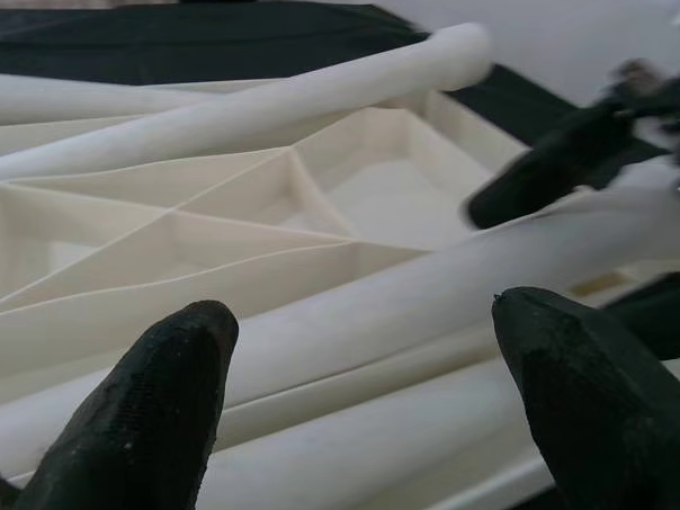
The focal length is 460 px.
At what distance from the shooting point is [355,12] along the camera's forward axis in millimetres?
792

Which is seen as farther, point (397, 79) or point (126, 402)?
point (397, 79)

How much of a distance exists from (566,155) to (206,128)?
0.756 ft

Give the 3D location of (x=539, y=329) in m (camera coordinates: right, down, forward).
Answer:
(0.035, 0.013, 0.080)

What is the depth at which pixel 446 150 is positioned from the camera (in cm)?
36.8

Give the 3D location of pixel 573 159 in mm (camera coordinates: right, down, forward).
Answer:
(90, -37, 176)

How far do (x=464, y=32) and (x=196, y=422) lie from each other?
0.385 meters

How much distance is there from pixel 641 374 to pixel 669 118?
0.117 meters

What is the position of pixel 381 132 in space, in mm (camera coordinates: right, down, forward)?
(35, -105, 394)

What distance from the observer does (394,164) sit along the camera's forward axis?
1.307 feet

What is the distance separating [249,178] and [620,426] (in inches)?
10.21

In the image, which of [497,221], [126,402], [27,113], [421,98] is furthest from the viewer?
[421,98]

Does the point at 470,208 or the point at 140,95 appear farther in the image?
the point at 140,95

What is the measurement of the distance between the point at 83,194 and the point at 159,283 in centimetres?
11.1

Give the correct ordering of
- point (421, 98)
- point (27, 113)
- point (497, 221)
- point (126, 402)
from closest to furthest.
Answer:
point (126, 402)
point (497, 221)
point (27, 113)
point (421, 98)

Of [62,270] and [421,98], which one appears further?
[421,98]

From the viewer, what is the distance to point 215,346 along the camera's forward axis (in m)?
0.086

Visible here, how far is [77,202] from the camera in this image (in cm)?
25.3

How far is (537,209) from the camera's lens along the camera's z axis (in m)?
0.195

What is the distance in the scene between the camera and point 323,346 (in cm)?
18.0

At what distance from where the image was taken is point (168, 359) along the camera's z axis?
2.86 inches

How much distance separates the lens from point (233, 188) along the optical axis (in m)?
0.284

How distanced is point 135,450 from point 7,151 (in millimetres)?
283
